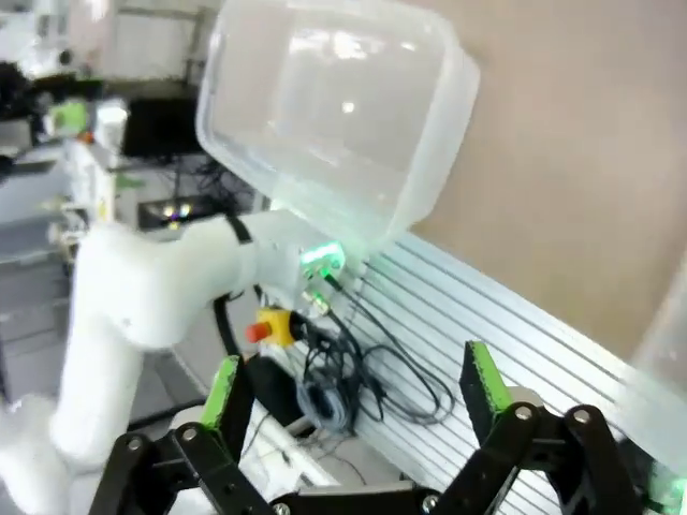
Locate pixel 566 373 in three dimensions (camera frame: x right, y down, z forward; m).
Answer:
(0.300, 0.146, 0.454)

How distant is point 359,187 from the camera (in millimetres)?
441

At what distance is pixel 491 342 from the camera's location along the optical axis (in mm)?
523

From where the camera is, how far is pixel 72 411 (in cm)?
40.9

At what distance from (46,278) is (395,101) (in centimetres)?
522.7

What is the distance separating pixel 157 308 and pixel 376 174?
28.4 cm

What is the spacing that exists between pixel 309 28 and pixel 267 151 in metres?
0.18

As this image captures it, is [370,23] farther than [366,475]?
No

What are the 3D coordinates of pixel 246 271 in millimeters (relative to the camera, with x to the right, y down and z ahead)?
(-139, 9, 542)

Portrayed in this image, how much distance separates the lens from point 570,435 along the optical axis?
0.281ft

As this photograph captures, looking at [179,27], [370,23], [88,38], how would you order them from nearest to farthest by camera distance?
[370,23] < [88,38] < [179,27]

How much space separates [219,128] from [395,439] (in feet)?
2.00

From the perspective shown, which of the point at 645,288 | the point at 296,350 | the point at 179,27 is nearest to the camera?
the point at 645,288

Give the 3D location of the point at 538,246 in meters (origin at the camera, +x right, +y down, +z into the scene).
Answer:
(0.174, -0.017, 0.320)

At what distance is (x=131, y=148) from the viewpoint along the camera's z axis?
4.373ft

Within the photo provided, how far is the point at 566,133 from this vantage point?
0.28 metres

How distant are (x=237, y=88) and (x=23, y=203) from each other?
4696mm

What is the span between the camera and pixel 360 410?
2.349 ft

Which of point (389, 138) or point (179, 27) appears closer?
point (389, 138)

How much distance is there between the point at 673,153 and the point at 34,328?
212.36 inches

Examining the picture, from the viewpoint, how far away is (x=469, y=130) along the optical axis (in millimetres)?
340

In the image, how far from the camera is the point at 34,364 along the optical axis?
3429 mm

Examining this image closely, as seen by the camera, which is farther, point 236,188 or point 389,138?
point 236,188
